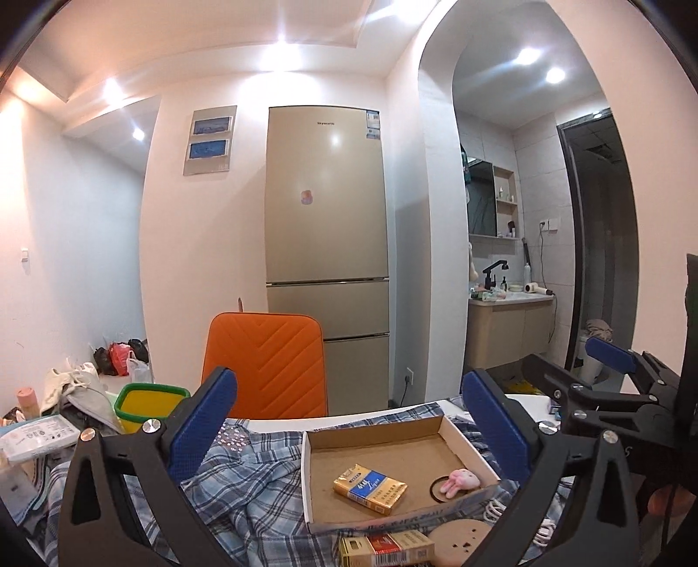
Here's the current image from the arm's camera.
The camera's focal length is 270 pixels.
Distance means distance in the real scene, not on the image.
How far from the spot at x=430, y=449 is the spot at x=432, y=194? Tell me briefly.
About 46.8 inches, straight-line.
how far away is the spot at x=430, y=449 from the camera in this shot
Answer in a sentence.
I'd say 14.7 inches.
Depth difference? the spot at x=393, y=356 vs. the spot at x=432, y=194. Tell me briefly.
by 20.8 inches
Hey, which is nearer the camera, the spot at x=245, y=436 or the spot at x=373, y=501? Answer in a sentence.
The spot at x=373, y=501 sits closer.
